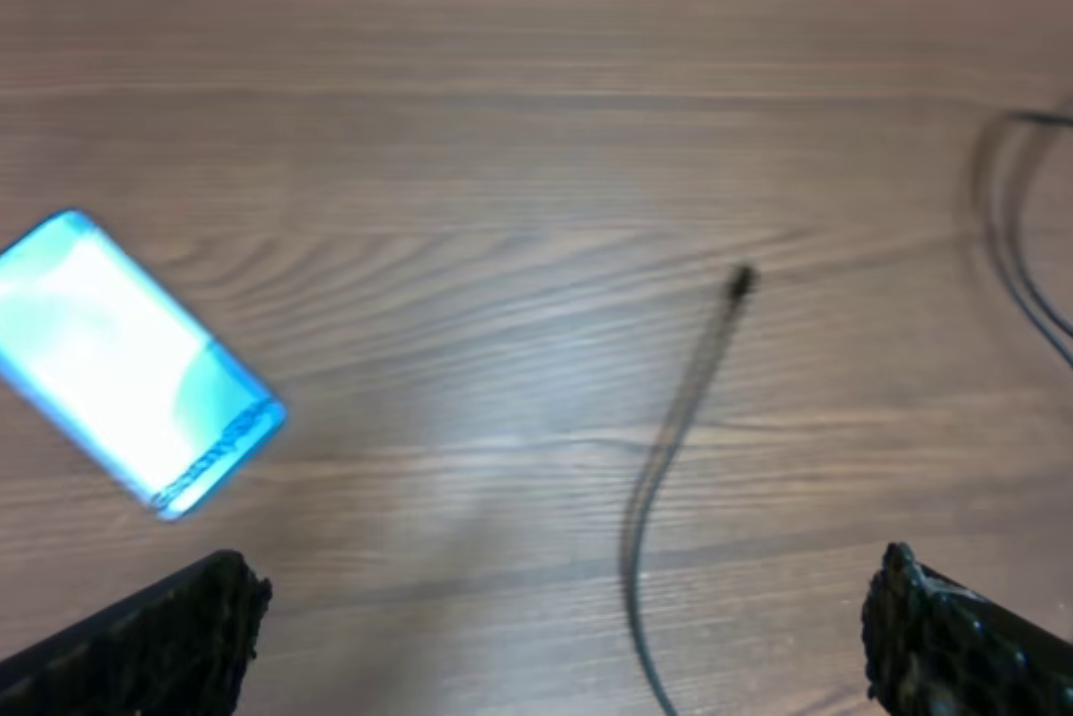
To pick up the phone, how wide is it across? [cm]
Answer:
8.4 cm
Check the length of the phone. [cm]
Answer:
15.7 cm
